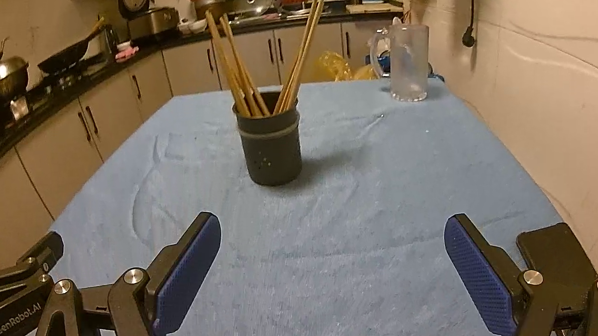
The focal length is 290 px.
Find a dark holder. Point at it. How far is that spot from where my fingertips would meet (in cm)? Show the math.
Where the fingertips would meet: at (334, 214), depth: about 12.9 cm
Dark holder: at (270, 142), depth: about 33.1 cm
Forward = object depth - fingertip depth = 33.1 - 12.9 = 20.2 cm
Right of the fingertips: about -7.2 cm
Down from the fingertips: about -2.6 cm
Straight-line distance = sqrt(forward^2 + right^2 + down^2) = sqrt(20.2^2 + (-7.2)^2 + (-2.6)^2) = 21.6 cm
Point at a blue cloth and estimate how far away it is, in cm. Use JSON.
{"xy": [333, 302], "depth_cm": 21.5}
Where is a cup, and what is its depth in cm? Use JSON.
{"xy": [409, 40], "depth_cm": 51.9}
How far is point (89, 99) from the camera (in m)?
0.897
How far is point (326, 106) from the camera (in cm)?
57.0
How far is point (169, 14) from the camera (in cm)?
145.5
